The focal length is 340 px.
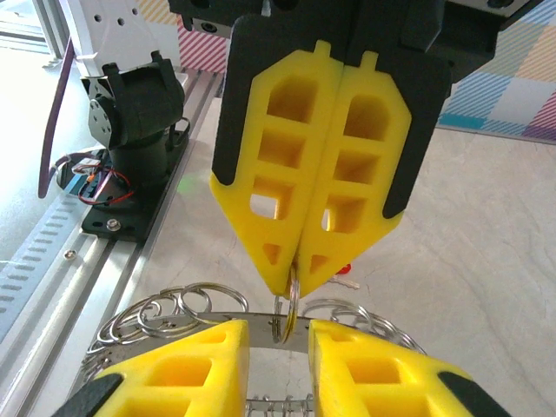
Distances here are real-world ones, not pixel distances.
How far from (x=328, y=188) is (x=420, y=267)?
1.116 ft

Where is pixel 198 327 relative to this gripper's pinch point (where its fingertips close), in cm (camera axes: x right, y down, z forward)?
(-2.4, 0.0, 0.9)

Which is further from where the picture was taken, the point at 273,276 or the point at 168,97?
the point at 168,97

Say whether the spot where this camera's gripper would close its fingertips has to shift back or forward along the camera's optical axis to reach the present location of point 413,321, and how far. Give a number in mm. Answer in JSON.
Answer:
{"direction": "forward", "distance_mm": 241}

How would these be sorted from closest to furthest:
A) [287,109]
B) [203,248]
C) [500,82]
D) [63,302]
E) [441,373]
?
1. [441,373]
2. [287,109]
3. [63,302]
4. [203,248]
5. [500,82]

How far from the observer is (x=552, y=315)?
356mm

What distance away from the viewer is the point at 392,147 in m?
0.08

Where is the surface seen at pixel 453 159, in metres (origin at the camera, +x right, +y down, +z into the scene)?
(0.284, -0.080, 0.536)

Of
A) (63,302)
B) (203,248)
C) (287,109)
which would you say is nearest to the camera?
(287,109)

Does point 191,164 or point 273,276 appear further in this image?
point 191,164

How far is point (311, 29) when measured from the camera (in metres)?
0.07

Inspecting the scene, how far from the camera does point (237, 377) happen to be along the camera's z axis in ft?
0.24

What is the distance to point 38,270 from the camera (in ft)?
1.07

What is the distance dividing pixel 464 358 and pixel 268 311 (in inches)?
7.34

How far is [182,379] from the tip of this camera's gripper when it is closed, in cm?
2.9

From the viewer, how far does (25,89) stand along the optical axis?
53.8 centimetres

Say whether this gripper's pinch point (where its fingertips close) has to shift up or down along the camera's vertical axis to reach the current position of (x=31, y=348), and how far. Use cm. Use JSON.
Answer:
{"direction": "down", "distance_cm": 7.9}

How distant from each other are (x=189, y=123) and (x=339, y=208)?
0.45m

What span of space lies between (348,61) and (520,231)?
478 mm

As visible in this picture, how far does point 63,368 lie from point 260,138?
290 millimetres

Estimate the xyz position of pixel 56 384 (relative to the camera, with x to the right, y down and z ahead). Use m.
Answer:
(-0.169, 0.136, 0.262)

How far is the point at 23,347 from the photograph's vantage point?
27.7cm

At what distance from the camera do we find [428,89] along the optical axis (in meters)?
0.08

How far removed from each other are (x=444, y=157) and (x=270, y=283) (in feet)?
1.74

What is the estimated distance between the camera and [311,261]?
0.09 meters

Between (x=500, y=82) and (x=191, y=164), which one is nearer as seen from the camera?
(x=191, y=164)

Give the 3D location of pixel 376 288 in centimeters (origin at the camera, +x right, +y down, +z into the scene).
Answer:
(10.7, 8.2, 35.5)
